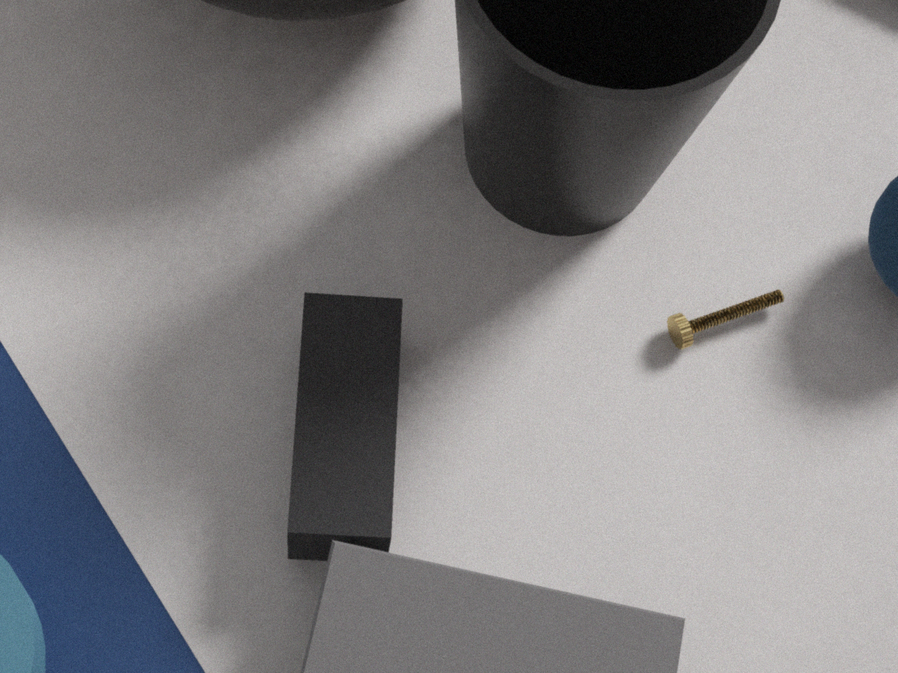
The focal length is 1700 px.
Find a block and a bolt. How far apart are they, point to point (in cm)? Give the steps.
Block: at (345, 425), depth ≈ 42.1 cm
Bolt: at (687, 328), depth ≈ 45.6 cm
Offset in the image plane ≈ 9.3 cm
Depth offset = 45.6 - 42.1 = 3.5 cm
Straight-line distance = √(offset in the image plane² + depth offset²) = √(9.3² + 3.5²) = 9.9 cm
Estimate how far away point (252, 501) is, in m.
0.437
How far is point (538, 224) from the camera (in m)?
0.468
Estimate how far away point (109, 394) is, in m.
0.445
